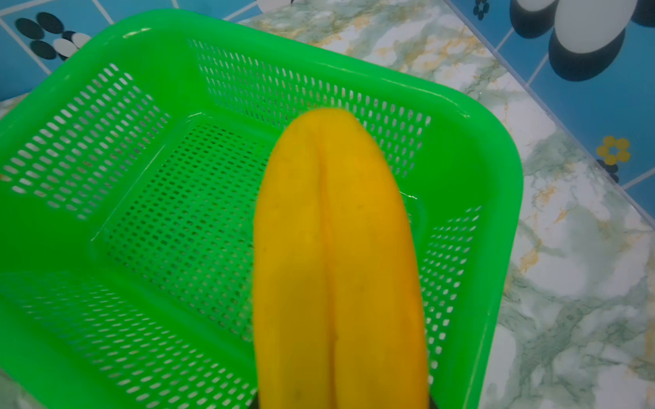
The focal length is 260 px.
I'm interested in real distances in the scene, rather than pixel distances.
Q: distance between the spot at pixel <562, 38> and the spot at pixel <378, 212>? Answer: Roughly 16.7 inches
Where along the depth axis is the spot at pixel <58, 330>, counting from the camera? Answer: Roughly 6.2 inches
Which one is closer up, the spot at pixel <234, 305> or the spot at pixel <378, 212>? Answer: The spot at pixel <378, 212>
What's the camera depth reading for the spot at pixel <562, 38>? Answer: Roughly 12.6 inches
Answer this for the image: the spot at pixel <512, 381> closer to the camera than the spot at pixel <145, 125>? Answer: Yes
If I'm looking through this camera, how far away is the spot at pixel <545, 19>? Answer: Roughly 13.1 inches
